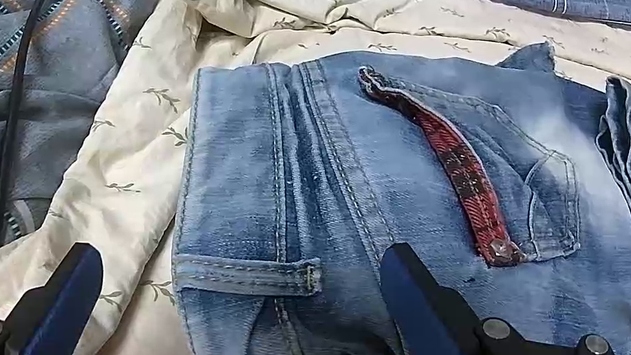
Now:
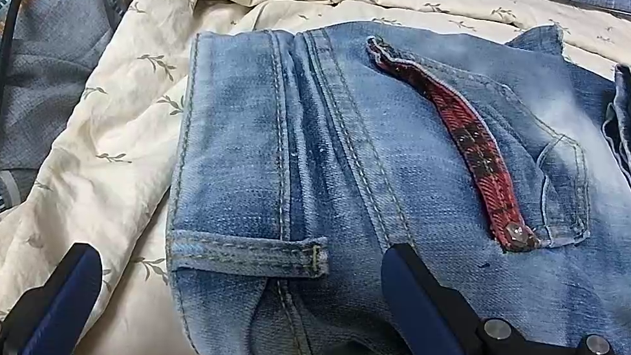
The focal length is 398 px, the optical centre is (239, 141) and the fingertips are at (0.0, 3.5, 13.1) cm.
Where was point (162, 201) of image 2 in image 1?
[168, 228]
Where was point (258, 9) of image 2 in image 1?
[258, 40]
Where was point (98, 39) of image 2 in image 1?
[105, 73]
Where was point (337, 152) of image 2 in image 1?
[329, 178]
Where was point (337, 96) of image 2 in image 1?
[330, 126]
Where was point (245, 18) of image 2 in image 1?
[245, 49]
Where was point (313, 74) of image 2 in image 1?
[307, 105]
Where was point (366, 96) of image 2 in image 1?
[358, 124]
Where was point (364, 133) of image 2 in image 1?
[355, 160]
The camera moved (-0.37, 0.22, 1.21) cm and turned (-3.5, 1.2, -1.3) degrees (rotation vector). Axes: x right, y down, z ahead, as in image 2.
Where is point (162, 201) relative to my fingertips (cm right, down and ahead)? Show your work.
Match in image 1: (168, 228)
Lens distortion: small
With the camera's turn undone = (168, 228) rotated by (3.5, -1.2, 1.3) degrees = (159, 201)
Shift in x = 159 − 162 = -3 px, too small to triangulate
Depth by eye ≈ 19.2 cm
Right of the camera = (x − centre x) × depth / focal length = (162 − 239) × 19.2 / 398 = -3.7 cm
Down from the camera = (y − centre y) × depth / focal length = (201 − 141) × 19.2 / 398 = 2.9 cm
Offset = (right, down, depth) − fingertips = (-3.7, 2.9, 19.2) − (0.0, 3.5, 13.1) = (-3.7, -0.6, 6.1) cm
Between the fingers? no
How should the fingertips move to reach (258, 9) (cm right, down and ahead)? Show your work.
Match in image 1: (258, 40)
Lens distortion: small
With the camera's turn undone = (258, 40) rotated by (3.5, -1.2, 1.3) degrees = (253, 14)
Shift in x = 253 − 258 = -5 px, too small to triangulate
Depth by eye ≈ 29.6 cm
Right of the camera ≈ 1.5 cm
Down from the camera ≈ -10.2 cm
Offset = (right, down, depth) − fingertips = (1.5, -10.2, 29.6) − (0.0, 3.5, 13.1) = (1.5, -13.7, 16.5) cm
Between the fingers? no
